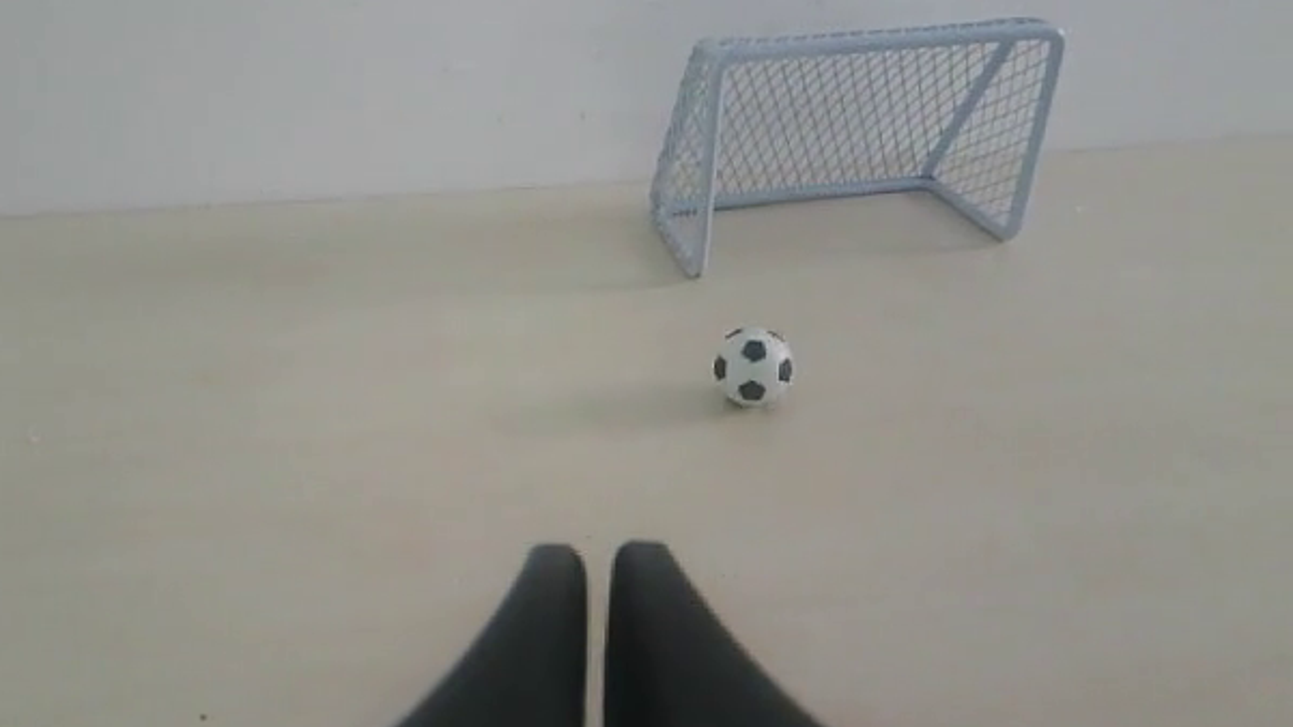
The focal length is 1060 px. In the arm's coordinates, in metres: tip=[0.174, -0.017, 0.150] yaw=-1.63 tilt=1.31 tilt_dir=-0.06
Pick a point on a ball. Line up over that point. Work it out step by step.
Ball: at (754, 366)
Spot straight below the gripper: below the picture
Error right in the picture ≈ 0.070 m
Error up in the picture ≈ 0.314 m
Picture right, in the arm's axes = (cos(yaw), sin(yaw)) = (cos(-1.63), sin(-1.63)) = (-0.059, -0.998)
Picture up, in the arm's axes = (-sin(yaw), cos(yaw)) = (0.998, -0.059)
Move = error right · picture right + error up · picture up = 0.070 · (-0.059, -0.998) + 0.314 · (0.998, -0.059) = (0.309, -0.088) m
New position = tip + move = (0.174, -0.017) + (0.309, -0.088) = (0.483, -0.105) m
Length of the move = √(0.309² + (-0.088)²) = 0.321 m
Lined up before moving (within 0.02 m)? 0.321 ≥ 0.02, so no
